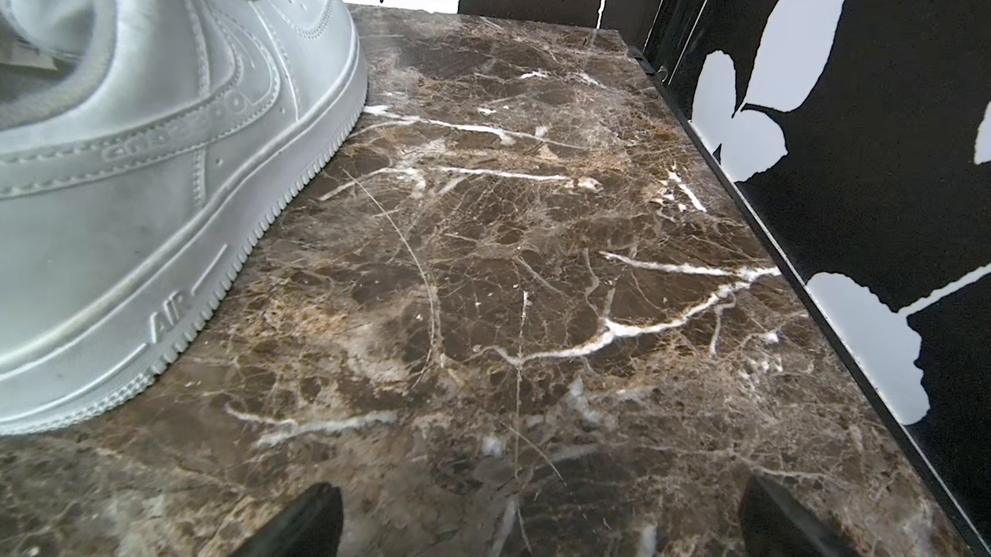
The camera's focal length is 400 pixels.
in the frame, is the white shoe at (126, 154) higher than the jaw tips Yes.
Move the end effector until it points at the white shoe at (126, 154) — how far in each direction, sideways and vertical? It needs 122 mm left and 65 mm up.
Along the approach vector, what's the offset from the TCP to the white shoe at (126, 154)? 57 mm.
